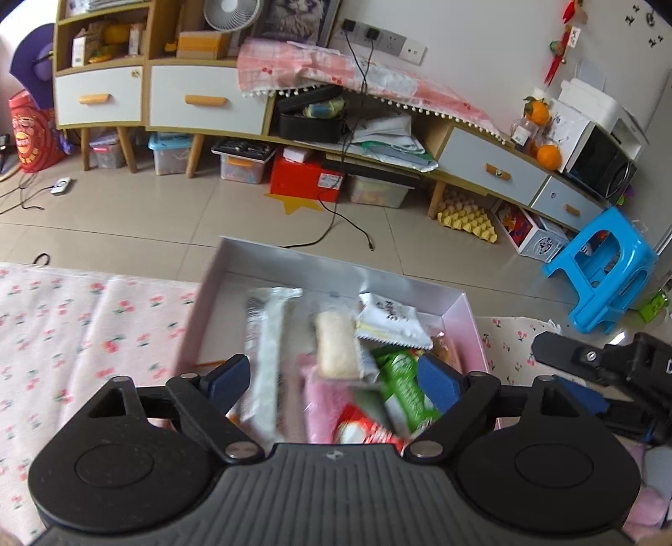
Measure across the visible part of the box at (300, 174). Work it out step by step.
Physical size ~ 22.2 cm
Opposite edges: (272, 170), (342, 181)
Size in pixels = sqrt((342 - 272)**2 + (181 - 170)**2) = 71 px
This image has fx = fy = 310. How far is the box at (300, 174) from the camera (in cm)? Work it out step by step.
Depth = focal length * physical size / size in pixels = 310 * 22.2 / 71 = 96.9 cm
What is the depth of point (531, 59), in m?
0.81
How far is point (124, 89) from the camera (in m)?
0.62
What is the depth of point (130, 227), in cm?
72.9
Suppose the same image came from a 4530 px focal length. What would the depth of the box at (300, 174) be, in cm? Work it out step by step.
Depth = focal length * physical size / size in pixels = 4530 * 22.2 / 71 = 1416.4 cm
